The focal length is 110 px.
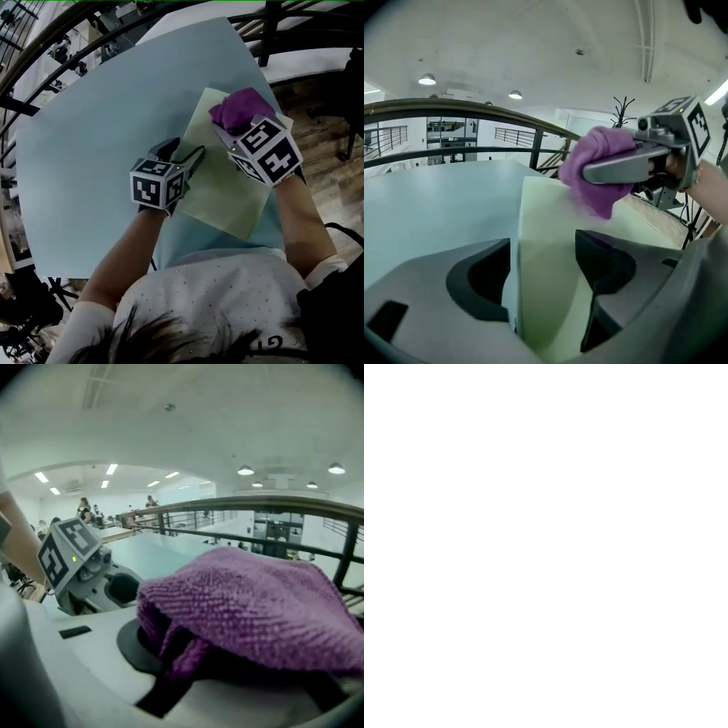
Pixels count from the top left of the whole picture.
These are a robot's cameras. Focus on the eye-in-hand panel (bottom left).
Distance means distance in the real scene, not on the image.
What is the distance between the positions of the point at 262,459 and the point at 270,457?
317 mm

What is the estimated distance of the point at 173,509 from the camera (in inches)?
34.10

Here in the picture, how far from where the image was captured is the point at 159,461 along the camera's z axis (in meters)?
2.522

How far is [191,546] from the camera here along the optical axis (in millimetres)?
628

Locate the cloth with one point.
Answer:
(264, 606)

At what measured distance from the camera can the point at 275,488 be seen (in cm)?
375.6

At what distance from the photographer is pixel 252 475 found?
4.016 metres

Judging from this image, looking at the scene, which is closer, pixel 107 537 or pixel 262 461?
pixel 107 537

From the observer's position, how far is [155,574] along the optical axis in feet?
1.272

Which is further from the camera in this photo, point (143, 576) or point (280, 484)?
point (280, 484)

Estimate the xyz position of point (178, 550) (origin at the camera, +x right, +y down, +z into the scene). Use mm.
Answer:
(-18, 25, 586)

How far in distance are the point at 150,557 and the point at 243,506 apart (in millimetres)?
554

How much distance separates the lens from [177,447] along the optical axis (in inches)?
92.90

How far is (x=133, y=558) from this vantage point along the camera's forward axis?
53.3 cm

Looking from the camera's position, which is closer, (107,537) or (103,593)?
(103,593)

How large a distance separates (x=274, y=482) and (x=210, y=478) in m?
3.123

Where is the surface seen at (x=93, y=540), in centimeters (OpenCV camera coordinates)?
(-14.4, -0.8, 14.8)

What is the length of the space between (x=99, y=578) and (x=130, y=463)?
324.3 cm
